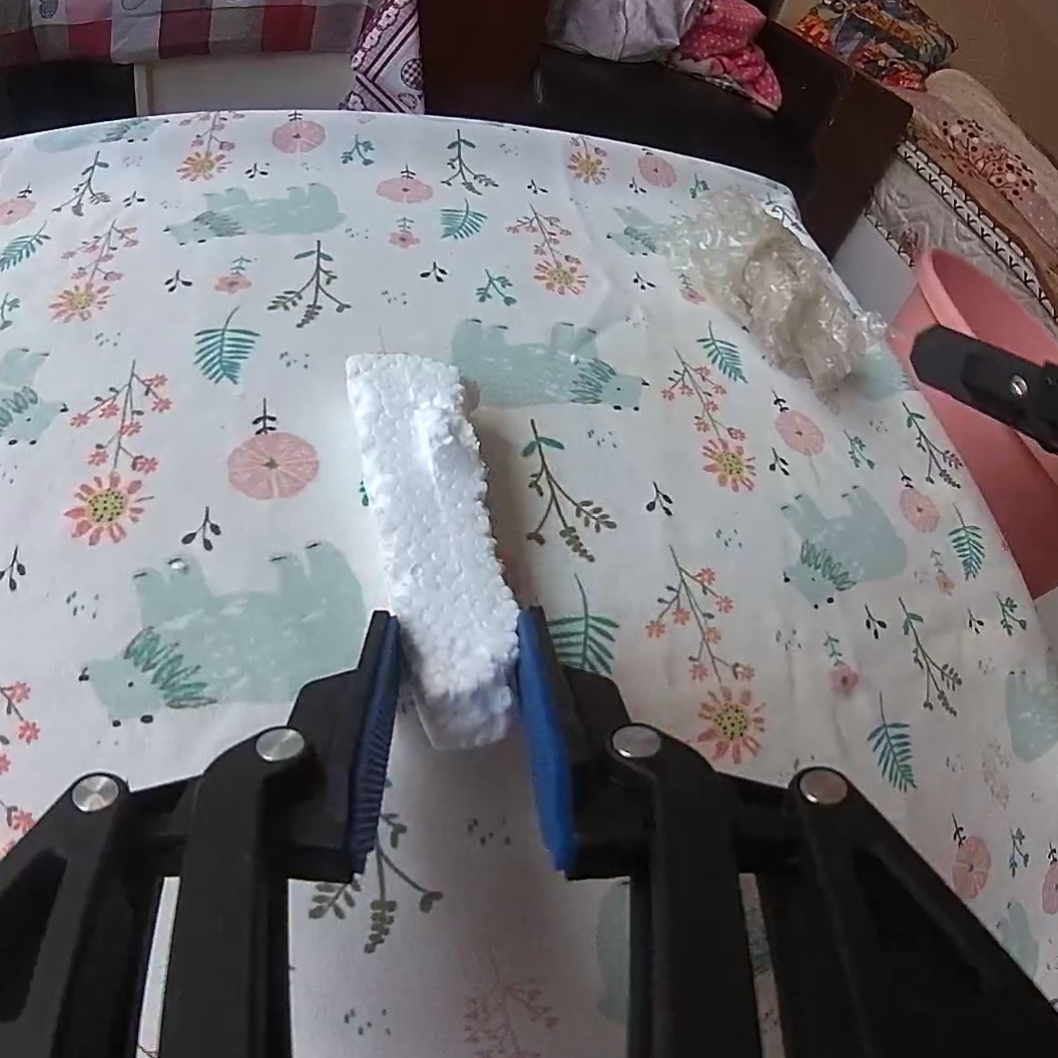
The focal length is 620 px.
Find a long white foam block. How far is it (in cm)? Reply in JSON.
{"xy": [456, 610], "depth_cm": 12.5}
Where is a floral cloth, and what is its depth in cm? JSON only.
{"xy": [33, 520], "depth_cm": 12.9}
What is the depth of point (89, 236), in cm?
19.0
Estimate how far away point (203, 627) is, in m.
0.125
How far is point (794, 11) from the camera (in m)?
1.047
